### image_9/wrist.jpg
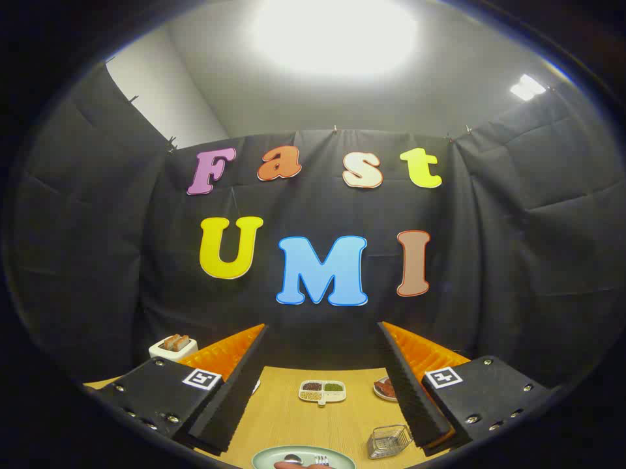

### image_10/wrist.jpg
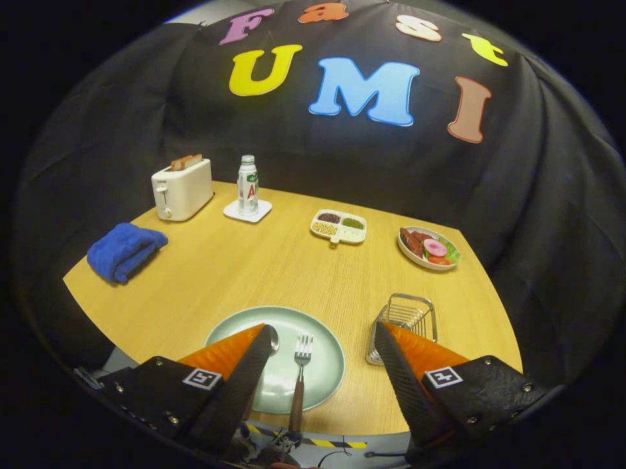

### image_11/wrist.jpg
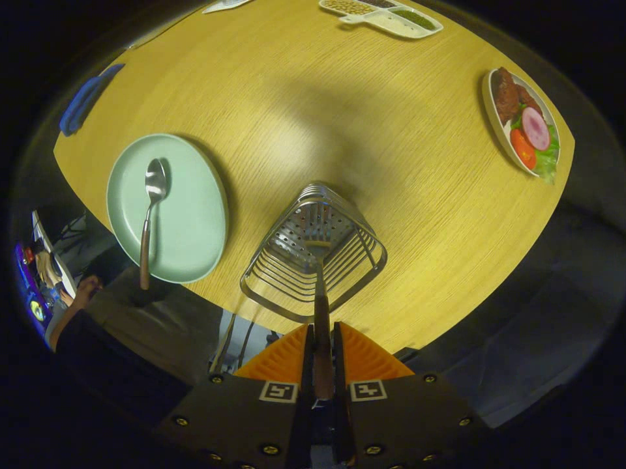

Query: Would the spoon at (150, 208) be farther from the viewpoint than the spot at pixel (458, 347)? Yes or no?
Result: No
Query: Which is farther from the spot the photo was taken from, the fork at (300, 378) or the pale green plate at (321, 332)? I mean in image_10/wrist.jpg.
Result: The pale green plate
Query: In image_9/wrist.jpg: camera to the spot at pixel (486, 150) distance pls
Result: 66.6 centimetres
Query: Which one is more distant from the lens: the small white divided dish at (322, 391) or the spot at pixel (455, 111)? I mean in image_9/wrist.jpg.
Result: The spot at pixel (455, 111)
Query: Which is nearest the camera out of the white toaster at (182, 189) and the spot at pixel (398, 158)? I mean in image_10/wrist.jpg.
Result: The white toaster at (182, 189)
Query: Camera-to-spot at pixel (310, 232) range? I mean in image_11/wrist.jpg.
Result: 23.6 centimetres
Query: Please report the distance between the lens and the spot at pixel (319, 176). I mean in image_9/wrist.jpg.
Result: 86.8 centimetres
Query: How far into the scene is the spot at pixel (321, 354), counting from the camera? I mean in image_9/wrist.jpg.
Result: 69.7 centimetres
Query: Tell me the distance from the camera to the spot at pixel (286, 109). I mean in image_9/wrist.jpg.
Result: 131.1 centimetres
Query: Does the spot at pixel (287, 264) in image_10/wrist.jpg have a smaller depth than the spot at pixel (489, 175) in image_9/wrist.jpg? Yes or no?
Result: Yes
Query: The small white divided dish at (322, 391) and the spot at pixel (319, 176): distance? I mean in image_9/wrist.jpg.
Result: 92.1 centimetres
